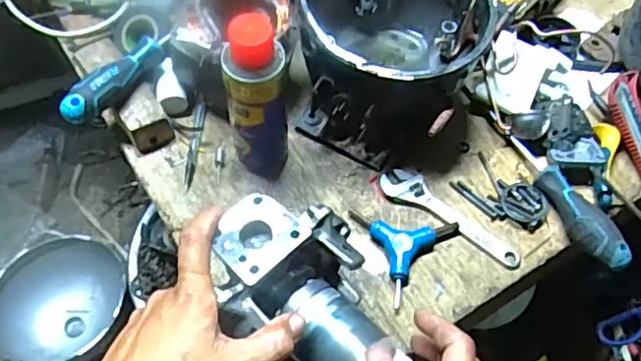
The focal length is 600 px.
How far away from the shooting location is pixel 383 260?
0.541 metres

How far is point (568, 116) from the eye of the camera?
2.014ft

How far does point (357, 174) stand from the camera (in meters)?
0.588

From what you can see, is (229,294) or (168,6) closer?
(229,294)

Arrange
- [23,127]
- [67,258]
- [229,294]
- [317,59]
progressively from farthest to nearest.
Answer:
[23,127]
[67,258]
[317,59]
[229,294]

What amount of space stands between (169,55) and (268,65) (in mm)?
173

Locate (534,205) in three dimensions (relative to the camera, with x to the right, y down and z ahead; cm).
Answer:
(20.6, 2.4, 56.8)

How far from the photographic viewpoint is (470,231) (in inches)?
21.82

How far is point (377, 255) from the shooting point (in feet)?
1.783

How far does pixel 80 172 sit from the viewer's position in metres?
0.942

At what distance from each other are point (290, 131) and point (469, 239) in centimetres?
20.9

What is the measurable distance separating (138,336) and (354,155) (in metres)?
0.291

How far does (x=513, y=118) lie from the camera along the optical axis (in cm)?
59.5

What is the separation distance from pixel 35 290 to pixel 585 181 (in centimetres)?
69.0

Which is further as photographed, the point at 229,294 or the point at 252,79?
the point at 252,79

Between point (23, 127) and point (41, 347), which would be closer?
point (41, 347)

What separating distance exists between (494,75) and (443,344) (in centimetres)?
31.4

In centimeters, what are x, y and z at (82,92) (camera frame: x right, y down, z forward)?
(-21.3, -7.8, 54.4)

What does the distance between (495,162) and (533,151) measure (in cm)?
3.9

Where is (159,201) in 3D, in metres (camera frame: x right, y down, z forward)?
(-0.150, 0.019, 0.566)

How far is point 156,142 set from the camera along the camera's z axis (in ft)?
1.935

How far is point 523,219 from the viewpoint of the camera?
561mm

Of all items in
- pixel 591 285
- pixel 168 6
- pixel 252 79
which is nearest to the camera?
pixel 252 79
